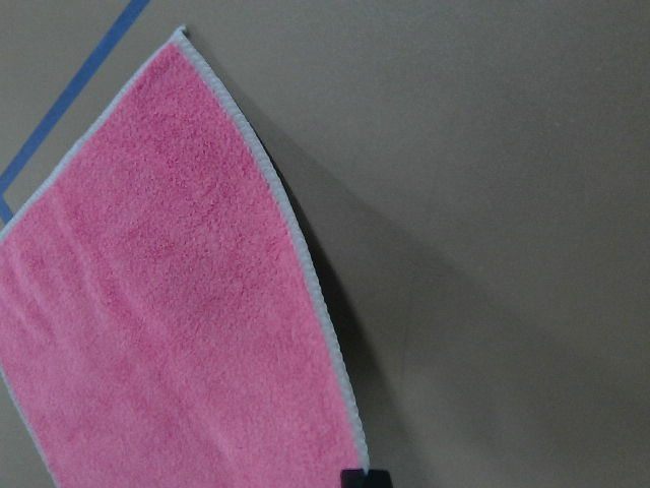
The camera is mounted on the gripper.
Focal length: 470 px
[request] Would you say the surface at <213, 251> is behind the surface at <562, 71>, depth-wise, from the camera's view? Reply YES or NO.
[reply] YES.
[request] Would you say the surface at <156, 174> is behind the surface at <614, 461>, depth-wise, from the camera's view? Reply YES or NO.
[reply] YES.
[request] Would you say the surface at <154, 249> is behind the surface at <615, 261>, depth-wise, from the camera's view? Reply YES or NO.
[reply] YES.
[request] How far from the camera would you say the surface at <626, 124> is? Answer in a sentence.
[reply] It's 17.4 cm away.
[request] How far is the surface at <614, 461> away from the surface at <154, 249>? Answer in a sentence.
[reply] I get 22.6 cm.
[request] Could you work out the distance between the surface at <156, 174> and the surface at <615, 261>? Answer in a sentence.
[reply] The distance is about 21.3 cm.
